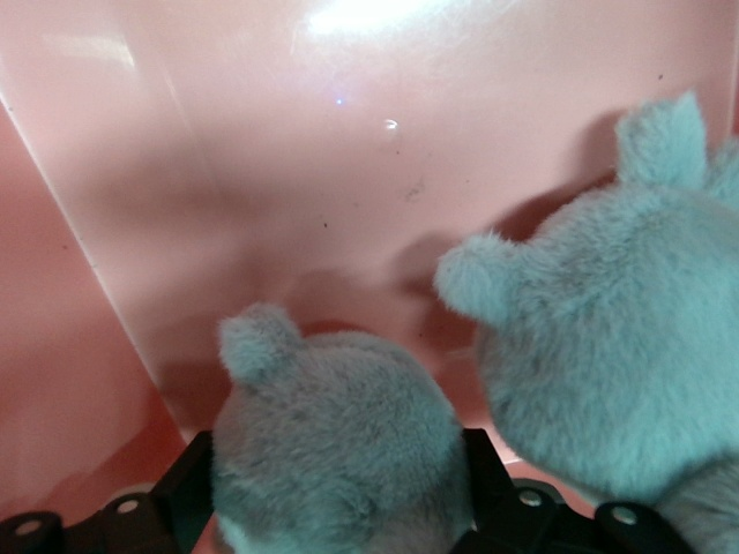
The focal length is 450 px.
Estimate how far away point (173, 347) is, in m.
0.17
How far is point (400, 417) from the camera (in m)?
0.12
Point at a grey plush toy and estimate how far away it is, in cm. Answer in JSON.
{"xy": [336, 444], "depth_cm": 11.6}
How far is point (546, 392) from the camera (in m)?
0.10
